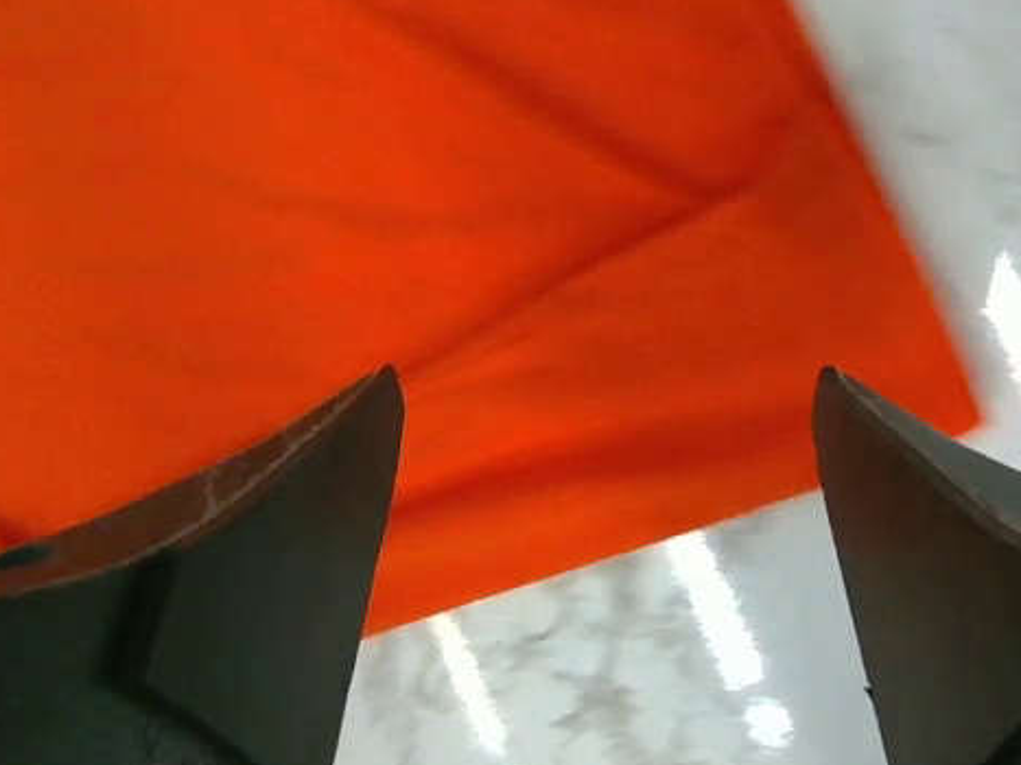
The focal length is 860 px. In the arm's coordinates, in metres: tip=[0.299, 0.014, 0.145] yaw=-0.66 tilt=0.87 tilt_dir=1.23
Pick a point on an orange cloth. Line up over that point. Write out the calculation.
Orange cloth: at (403, 60)
Going straight down, the gripper lands at: (750, 318)
Error right in the picture ≈ -0.123 m
Error up in the picture ≈ 0.089 m
Picture right, in the arm's axes = (cos(yaw), sin(yaw)) = (cos(-0.66), sin(-0.66)) = (0.790, -0.613)
Picture up, in the arm's axes = (-sin(yaw), cos(yaw)) = (0.613, 0.790)
Move = error right * picture right + error up * picture up = -0.123 * (0.790, -0.613) + 0.089 * (0.613, 0.790) = (-0.043, 0.146) m
New position = tip + move = (0.299, 0.014) + (-0.043, 0.146) = (0.256, 0.160) m
Distance to move = sqrt((-0.043)^2 + 0.146^2) = 0.152 m
Lined up before moving (within 0.02 m)? 0.152 >= 0.02, so no
